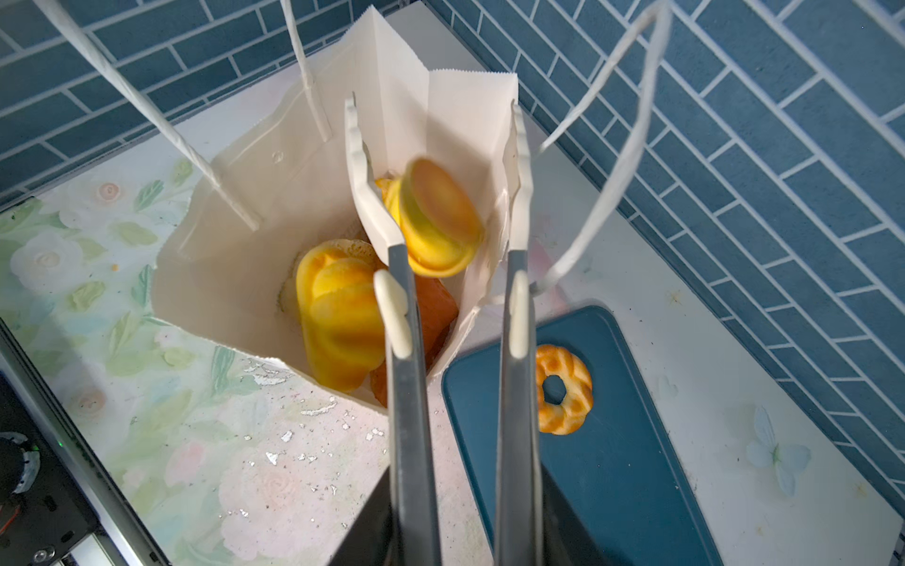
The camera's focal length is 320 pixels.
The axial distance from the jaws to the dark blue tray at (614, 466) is 22 centimetres.
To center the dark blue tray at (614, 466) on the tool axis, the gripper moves 20 centimetres to the right and 29 centimetres down.
